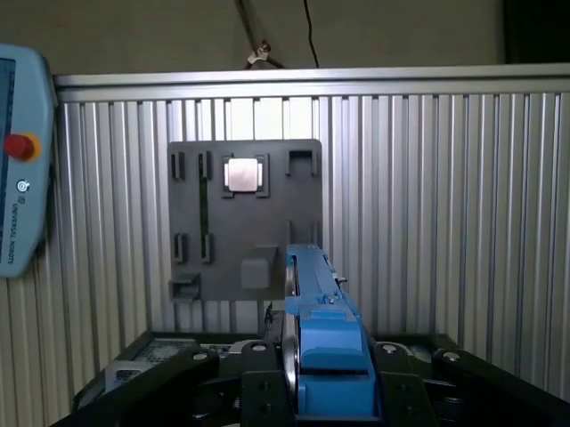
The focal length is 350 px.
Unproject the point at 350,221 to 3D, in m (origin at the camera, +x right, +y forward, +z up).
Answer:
(0.089, 0.476, -0.005)

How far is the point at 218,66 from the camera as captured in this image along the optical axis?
1.248 meters

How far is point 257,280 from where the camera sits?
339 millimetres

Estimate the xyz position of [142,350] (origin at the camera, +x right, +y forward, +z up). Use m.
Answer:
(-0.182, 0.451, -0.170)

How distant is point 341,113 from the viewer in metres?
0.471

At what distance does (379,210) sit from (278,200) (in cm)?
13.7

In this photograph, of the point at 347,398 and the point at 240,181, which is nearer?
the point at 347,398

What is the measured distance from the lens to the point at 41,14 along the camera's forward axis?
1282mm

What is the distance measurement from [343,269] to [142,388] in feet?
1.325

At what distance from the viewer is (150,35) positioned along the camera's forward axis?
125.8cm

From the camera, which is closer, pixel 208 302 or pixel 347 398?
pixel 347 398

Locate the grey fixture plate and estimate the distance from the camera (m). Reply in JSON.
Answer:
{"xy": [245, 227], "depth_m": 0.472}

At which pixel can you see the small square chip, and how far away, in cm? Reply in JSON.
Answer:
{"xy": [242, 174], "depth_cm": 45.6}

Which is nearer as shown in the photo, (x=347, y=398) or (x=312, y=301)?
(x=347, y=398)

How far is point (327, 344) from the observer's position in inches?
4.46

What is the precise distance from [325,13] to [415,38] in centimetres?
32.6

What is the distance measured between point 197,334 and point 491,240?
417 millimetres

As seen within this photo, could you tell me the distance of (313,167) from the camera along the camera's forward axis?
46.1 centimetres

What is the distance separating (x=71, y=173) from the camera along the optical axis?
48.2 centimetres
